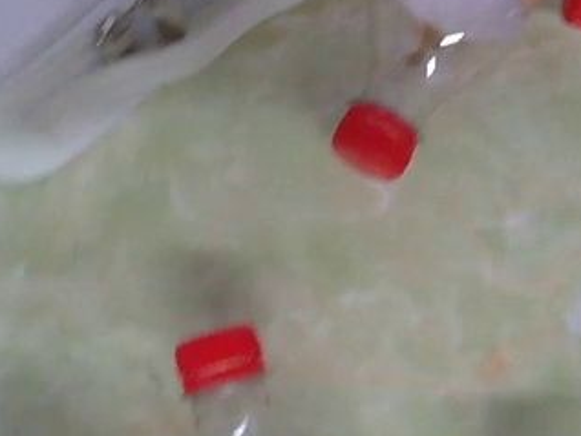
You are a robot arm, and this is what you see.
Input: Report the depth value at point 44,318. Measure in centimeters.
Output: 28.5 cm
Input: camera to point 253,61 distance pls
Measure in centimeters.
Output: 31.0 cm
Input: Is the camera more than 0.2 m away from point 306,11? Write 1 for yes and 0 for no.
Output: 1
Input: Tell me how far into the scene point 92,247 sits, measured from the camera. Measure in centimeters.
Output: 29.1 cm
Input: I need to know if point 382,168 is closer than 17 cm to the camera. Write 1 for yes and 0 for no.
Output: 0
